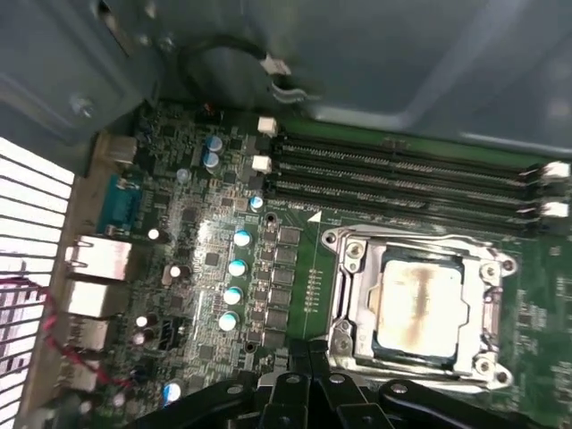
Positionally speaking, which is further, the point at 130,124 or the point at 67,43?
the point at 130,124

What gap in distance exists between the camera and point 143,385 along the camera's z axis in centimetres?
17.2

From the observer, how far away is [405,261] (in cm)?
17.9

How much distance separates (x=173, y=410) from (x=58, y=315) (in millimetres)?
92

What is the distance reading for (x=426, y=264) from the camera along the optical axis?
17.6 centimetres

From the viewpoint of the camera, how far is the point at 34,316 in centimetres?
13.8

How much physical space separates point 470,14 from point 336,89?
68 millimetres

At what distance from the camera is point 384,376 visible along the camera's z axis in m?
0.172

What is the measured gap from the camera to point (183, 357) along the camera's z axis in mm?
176

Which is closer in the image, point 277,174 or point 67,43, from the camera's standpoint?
point 67,43

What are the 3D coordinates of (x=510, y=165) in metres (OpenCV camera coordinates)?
(0.123, -0.029, 0.191)

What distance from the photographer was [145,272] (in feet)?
0.594

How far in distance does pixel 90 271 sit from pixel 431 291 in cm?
15.8

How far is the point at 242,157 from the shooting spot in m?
0.192

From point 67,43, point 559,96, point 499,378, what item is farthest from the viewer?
point 499,378

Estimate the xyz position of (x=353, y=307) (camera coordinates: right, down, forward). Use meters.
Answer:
(0.034, 0.044, 0.175)

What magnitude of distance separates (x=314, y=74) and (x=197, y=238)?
0.099 m

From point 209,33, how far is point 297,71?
42 millimetres

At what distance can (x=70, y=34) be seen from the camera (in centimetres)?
10.1

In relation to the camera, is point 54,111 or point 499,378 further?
point 499,378

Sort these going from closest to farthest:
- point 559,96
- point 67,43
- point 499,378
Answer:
point 67,43 < point 559,96 < point 499,378

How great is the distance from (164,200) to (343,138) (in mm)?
102

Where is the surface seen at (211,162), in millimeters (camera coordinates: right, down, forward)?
(-37, -29, 182)
